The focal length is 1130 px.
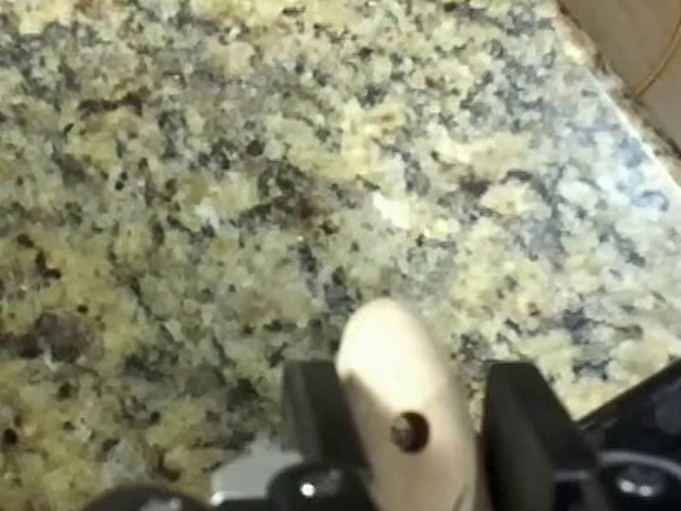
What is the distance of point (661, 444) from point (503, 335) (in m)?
0.077

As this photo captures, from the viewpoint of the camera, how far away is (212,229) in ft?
1.084

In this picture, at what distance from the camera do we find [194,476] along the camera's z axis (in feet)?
1.001

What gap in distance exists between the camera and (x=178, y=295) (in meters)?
0.323

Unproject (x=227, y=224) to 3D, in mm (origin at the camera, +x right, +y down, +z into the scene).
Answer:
(-34, -9, 331)

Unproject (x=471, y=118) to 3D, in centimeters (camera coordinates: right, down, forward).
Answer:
(3.8, -4.0, 34.1)

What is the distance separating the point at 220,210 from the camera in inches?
13.09

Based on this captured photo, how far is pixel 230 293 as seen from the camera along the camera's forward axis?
0.323 m

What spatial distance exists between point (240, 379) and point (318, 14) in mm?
118

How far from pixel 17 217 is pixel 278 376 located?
94mm

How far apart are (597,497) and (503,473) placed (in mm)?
28

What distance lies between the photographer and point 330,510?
12.2cm

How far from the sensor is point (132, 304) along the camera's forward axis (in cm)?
32.3

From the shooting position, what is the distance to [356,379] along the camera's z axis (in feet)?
0.561

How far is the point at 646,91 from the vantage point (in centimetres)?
130.8

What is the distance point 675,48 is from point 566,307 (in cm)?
108.0

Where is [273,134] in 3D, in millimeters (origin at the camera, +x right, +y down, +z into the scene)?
(-21, -36, 341)
